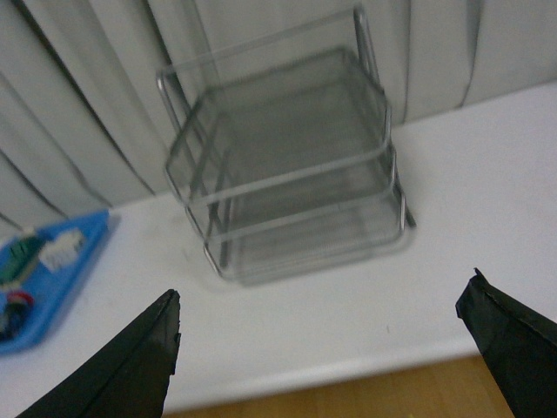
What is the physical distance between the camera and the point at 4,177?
0.703 meters

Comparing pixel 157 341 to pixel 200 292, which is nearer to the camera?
pixel 157 341

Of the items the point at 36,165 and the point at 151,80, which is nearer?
the point at 151,80

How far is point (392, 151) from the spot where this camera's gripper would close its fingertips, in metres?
0.335

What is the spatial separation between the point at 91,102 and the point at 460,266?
2.138 ft

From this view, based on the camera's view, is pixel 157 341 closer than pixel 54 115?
Yes

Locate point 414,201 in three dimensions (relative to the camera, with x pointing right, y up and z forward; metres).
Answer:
(0.202, 0.017, 0.515)

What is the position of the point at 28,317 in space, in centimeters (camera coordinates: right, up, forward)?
(-41.2, -17.1, 56.4)

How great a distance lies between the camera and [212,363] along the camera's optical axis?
15.98 inches

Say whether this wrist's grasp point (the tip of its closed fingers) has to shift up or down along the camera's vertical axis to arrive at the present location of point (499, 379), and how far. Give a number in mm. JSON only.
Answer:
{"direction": "down", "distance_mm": 19}

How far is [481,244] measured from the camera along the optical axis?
0.423 metres

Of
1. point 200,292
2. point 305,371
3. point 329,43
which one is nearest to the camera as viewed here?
point 305,371

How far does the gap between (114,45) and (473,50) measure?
614 millimetres

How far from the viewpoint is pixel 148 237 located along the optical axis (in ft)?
2.131

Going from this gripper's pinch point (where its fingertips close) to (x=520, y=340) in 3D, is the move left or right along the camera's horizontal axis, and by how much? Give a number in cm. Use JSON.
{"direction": "right", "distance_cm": 4.7}

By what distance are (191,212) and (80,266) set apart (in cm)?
33.2

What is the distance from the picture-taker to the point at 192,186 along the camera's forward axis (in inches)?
16.08

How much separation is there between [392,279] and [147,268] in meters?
0.393

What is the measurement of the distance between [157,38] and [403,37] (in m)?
0.419

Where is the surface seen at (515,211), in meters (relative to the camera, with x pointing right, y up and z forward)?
(0.308, 0.003, 0.447)

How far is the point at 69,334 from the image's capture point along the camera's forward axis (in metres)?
0.514

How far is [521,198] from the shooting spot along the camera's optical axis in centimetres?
46.1

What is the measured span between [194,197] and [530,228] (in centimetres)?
40.7

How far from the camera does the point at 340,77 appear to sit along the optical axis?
0.632m

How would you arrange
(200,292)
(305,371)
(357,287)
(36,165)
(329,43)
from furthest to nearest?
1. (36,165)
2. (329,43)
3. (200,292)
4. (357,287)
5. (305,371)

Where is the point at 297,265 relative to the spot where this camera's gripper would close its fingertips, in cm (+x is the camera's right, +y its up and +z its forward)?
(1.8, -5.0, 38.6)

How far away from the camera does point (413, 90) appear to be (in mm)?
648
